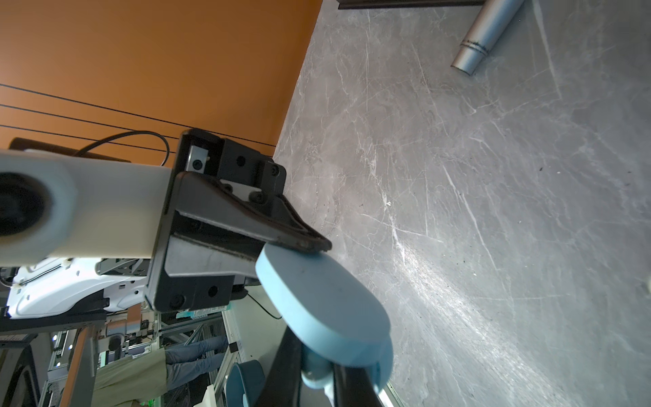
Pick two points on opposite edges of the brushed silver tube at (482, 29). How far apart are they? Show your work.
Physical span ≈ 3.1 cm
Edges: (473, 23), (497, 40)
Span in pixels = √((497 − 473)² + (40 − 23)²) = 29 px
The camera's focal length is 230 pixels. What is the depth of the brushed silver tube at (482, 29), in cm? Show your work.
Distance from the camera = focal length × physical span ÷ span in pixels = 230 × 3.1 ÷ 29 = 24.6 cm
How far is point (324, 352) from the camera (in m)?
0.06
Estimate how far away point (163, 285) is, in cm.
12.1
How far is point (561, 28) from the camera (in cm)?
21.6
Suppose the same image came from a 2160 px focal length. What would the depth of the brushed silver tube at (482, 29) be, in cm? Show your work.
Distance from the camera = focal length × physical span ÷ span in pixels = 2160 × 3.1 ÷ 29 = 230.9 cm
